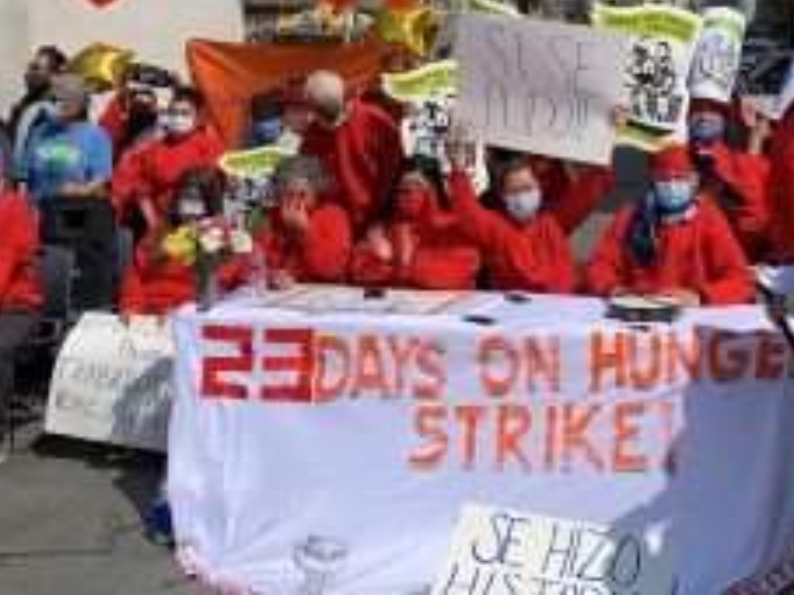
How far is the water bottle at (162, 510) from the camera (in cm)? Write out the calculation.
Edge pixels: (162, 481), (167, 547)
True span ≈ 26.0 cm
Span in the image = √((167 − 162)² + (547 − 481)²) = 66 px
Focal length ≈ 1510 px
Distance = focal length × true span ÷ span in the image = 1510 × 26.0 ÷ 66 = 594.8 cm
